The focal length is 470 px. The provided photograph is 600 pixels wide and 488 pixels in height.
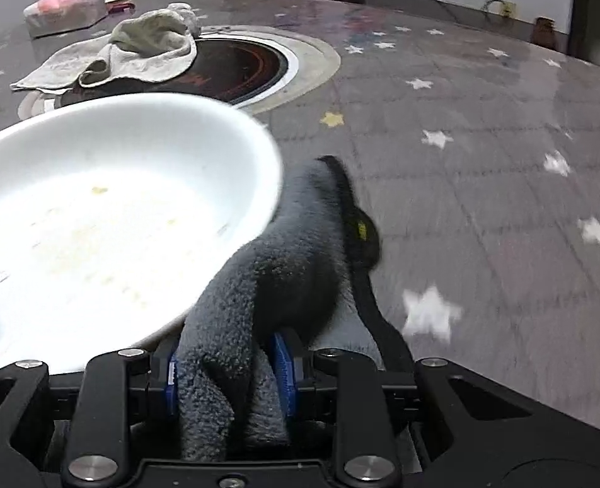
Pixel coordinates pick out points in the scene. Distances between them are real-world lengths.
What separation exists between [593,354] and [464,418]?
0.154 metres

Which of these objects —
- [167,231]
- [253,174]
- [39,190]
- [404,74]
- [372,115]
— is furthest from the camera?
[404,74]

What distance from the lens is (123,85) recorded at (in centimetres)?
43.8

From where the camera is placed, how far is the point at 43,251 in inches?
8.39

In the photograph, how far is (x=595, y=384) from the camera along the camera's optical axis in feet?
0.544

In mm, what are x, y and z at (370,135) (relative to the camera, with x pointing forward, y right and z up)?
(326, 51, 76)

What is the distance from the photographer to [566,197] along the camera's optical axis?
26.5 cm

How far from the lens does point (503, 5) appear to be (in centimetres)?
202.1

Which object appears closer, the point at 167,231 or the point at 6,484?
the point at 6,484

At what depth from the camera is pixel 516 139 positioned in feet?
1.044

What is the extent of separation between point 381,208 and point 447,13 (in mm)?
2212

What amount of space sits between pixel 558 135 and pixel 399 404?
0.323 m

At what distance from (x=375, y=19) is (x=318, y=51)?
0.159 metres

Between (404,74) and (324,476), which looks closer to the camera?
(324,476)

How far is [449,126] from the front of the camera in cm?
33.4

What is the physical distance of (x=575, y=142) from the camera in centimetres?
31.7

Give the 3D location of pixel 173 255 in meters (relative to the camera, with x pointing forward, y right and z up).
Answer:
(0.203, -0.055, -0.005)

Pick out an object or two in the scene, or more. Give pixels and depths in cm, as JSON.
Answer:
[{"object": "bowl", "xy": [94, 225], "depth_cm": 22.6}, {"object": "round hob", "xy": [251, 67], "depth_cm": 45.2}, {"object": "beige rag", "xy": [132, 48], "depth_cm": 49.6}, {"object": "tissue pack", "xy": [62, 7], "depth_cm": 62.1}, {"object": "grey star-patterned table cover", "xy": [516, 174], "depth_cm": 28.4}, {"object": "grey fleecy cloth", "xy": [270, 276], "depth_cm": 13.4}]
